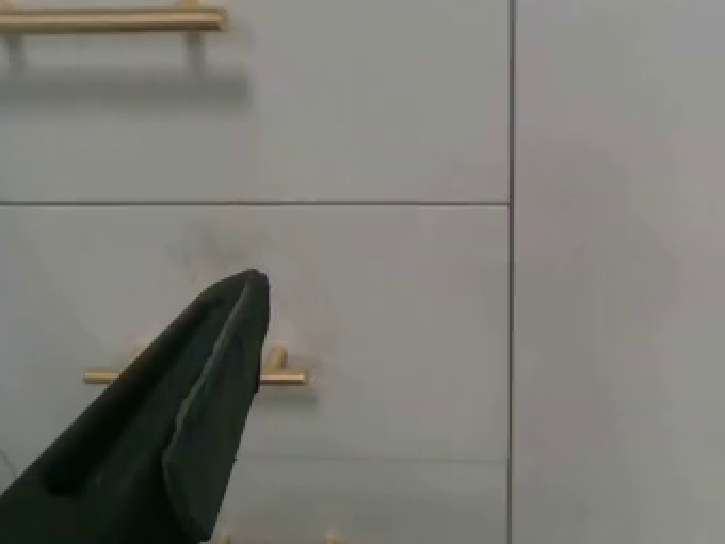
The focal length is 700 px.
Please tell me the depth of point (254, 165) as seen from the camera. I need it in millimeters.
395 mm.
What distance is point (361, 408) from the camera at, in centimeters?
Roughly 51.4 cm.
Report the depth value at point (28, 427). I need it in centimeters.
58.0 cm.
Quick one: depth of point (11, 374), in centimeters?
Roughly 54.0 cm from the viewpoint.
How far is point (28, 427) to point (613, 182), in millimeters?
roughly 480 mm
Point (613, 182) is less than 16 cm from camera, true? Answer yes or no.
no
